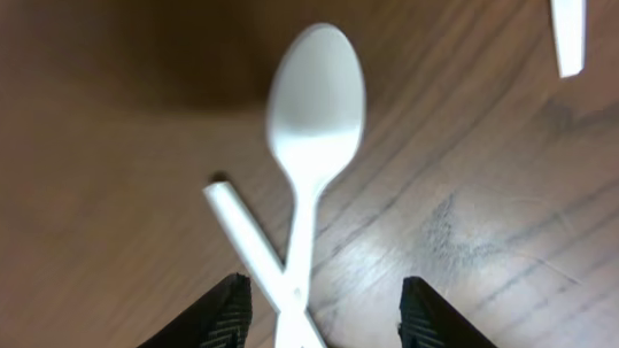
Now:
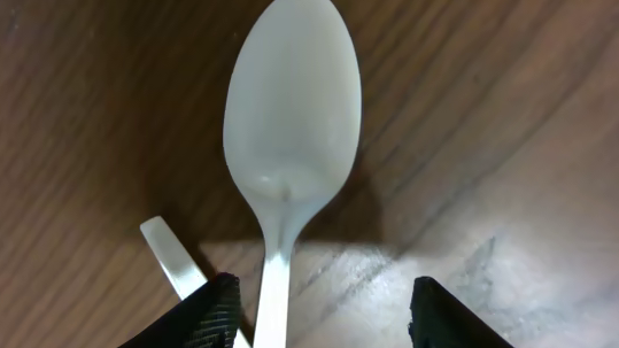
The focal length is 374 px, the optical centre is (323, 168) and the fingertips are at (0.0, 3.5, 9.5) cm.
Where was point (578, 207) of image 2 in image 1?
[507, 174]
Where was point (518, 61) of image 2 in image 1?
[466, 77]
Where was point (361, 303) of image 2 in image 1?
[361, 243]
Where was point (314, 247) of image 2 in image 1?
[329, 202]
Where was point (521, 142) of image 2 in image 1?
[470, 130]
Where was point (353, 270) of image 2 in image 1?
[355, 219]
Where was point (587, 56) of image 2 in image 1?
[510, 74]
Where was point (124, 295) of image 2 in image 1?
[192, 239]
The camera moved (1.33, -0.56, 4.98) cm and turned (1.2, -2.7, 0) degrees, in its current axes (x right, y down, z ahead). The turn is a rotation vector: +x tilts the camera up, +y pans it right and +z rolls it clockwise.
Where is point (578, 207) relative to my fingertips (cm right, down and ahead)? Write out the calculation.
Match in image 1: (507, 174)
Lens distortion: small
Corrected for the turn = (507, 174) rotated by (-1.2, 2.7, 0) degrees = (530, 182)
Disparity in x = 530 - 578 = -48 px
Pixels from centre = 530 - 323 = 207 px
Depth = (focal length * move right - pixels from centre * move ahead) / disparity = (374 * 1.33 - 207 * 4.98) / (-48) = (497.42 - 1030.86) / (-48) = -533.44 / (-48) = 11.1 cm
Right of the camera = (x - centre x) * depth / focal length = (578 - 323) * 11.1 / 374 = 7.6 cm
Down from the camera = (y - centre y) * depth / focal length = (207 - 168) * 11.1 / 374 = 1.2 cm
From the fingertips = (right, down, depth) - fingertips = (7.6, 1.2, 11.1) - (0.0, 3.5, 9.5) = (7.6, -2.3, 1.6) cm
Between the fingers? no
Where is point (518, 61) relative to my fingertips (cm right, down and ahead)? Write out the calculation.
Match in image 1: (466, 77)
Lens distortion: small
Corrected for the turn = (466, 77) rotated by (-1.2, 2.7, 0) degrees = (486, 84)
Disparity in x = 486 - 518 = -32 px
Pixels from centre = 486 - 323 = 163 px
Depth = (focal length * move right - pixels from centre * move ahead) / disparity = (374 * 1.33 - 163 * 4.98) / (-32) = (497.42 - 811.74) / (-32) = -314.32 / (-32) = 9.8 cm
Right of the camera = (x - centre x) * depth / focal length = (518 - 323) * 9.8 / 374 = 5.1 cm
Down from the camera = (y - centre y) * depth / focal length = (61 - 168) * 9.8 / 374 = -2.8 cm
From the fingertips = (right, down, depth) - fingertips = (5.1, -2.8, 9.8) - (0.0, 3.5, 9.5) = (5.1, -6.3, 0.3) cm
Between the fingers? no
